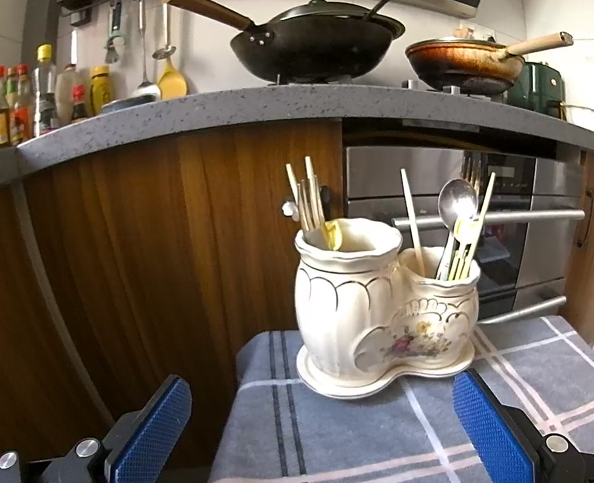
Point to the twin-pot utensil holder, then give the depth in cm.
column 379, row 305, 23.9 cm
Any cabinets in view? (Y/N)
Y
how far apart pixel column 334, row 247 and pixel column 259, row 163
~19.4 cm
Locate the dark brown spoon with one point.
This photo doesn't show any dark brown spoon.
